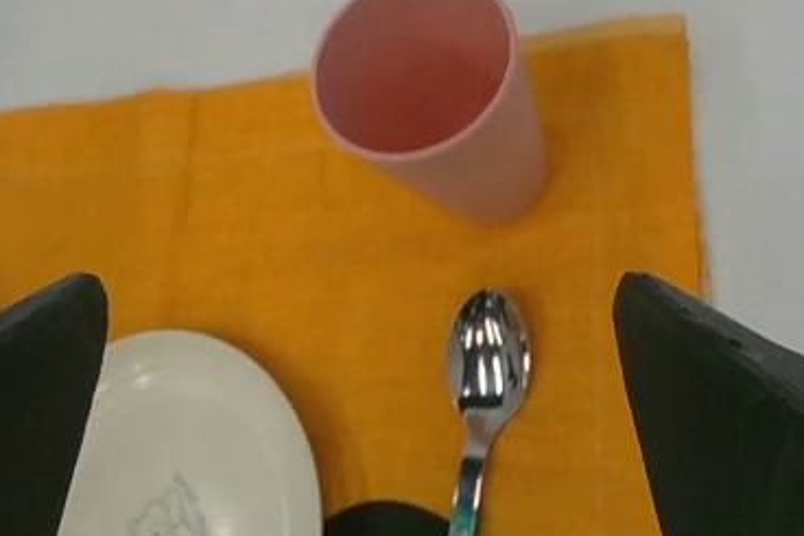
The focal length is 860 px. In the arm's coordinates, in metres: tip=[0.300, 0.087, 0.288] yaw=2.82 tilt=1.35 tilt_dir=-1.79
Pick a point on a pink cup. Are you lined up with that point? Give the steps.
Pink cup: pixel (420, 86)
Where the gripper would land, going straight down: (604, 469)
Offset right in the image ≈ -0.059 m
Offset up in the image ≈ 0.172 m
Image right, in the arm's axes = (cos(yaw), sin(yaw)) = (cos(2.82), sin(2.82)) = (-0.949, 0.316)
Image up, in the arm's axes = (-sin(yaw), cos(yaw)) = (-0.316, -0.949)
Move = offset right × image right + offset up × image up = -0.059 × (-0.949, 0.316) + 0.172 × (-0.316, -0.949) = (0.002, -0.182) m
Goal = tip + move = (0.300, 0.087) + (0.002, -0.182) = (0.302, -0.095) m
Distance to move = √(0.002² + (-0.182)²) = 0.182 m
Lined up (within 0.02 m)? 0.182 ≥ 0.02, so no
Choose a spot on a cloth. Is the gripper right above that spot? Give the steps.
Cloth: pixel (213, 206)
Where the gripper would land, going straight down: (604, 469)
Offset right in the image ≈ -0.212 m
Offset up in the image ≈ 0.158 m
Image right, in the arm's axes = (cos(yaw), sin(yaw)) = (cos(2.82), sin(2.82)) = (-0.949, 0.316)
Image up, in the arm's axes = (-sin(yaw), cos(yaw)) = (-0.316, -0.949)
Move = offset right × image right + offset up × image up = -0.212 × (-0.949, 0.316) + 0.158 × (-0.316, -0.949) = (0.151, -0.217) m
Goal = tip + move = (0.300, 0.087) + (0.151, -0.217) = (0.451, -0.130) m
Distance to move = √(0.151² + (-0.217)²) = 0.264 m
Lined up (within 0.02 m)? 0.264 ≥ 0.02, so no
